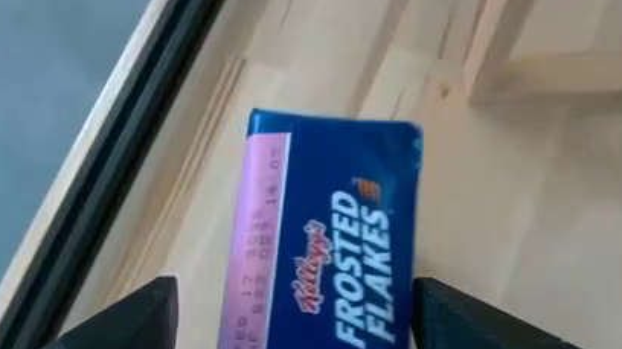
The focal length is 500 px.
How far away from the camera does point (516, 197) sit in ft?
0.737

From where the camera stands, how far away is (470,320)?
85 mm

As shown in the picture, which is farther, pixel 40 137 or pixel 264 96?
pixel 40 137

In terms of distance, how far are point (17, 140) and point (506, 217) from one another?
1375 millimetres

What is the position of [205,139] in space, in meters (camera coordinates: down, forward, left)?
(-0.018, 0.252, 0.055)

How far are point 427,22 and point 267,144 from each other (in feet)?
0.575

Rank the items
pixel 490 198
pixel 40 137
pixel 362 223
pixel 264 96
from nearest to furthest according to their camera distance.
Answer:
pixel 362 223
pixel 490 198
pixel 264 96
pixel 40 137

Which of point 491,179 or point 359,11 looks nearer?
point 491,179

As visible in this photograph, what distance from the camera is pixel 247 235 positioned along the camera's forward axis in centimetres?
10.7

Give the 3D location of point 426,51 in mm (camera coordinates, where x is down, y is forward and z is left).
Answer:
(-60, 254, -55)

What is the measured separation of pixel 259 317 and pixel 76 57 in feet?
4.736

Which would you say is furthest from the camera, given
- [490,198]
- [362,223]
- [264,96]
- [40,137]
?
[40,137]

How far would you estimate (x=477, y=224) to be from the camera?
0.222m

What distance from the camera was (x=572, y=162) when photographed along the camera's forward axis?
22.7 cm

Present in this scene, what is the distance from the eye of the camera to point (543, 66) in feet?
0.796

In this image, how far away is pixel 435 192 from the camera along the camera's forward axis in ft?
0.752

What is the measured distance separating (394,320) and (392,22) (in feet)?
0.640

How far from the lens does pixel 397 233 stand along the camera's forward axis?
0.106m

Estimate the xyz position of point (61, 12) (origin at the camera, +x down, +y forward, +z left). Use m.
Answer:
(-0.471, 1.402, 0.726)

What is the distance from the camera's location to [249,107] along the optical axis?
254 millimetres

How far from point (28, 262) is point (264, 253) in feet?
0.592

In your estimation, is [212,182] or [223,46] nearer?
[212,182]
